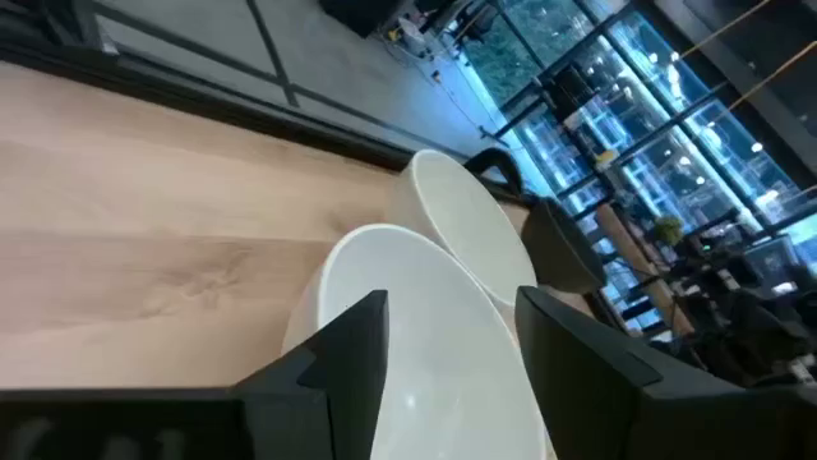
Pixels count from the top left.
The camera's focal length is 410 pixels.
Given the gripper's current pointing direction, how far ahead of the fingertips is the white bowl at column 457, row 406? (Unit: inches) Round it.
4 inches more.

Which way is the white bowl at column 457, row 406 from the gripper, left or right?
Right, that's it.

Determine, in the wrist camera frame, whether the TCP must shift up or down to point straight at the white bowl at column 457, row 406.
Needs to go down.

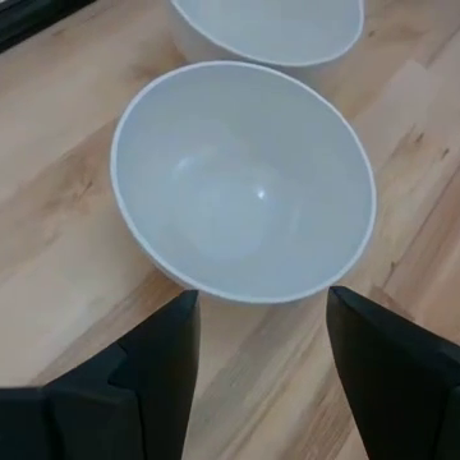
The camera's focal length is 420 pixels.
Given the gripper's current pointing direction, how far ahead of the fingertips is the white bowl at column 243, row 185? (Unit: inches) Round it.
7 inches more.

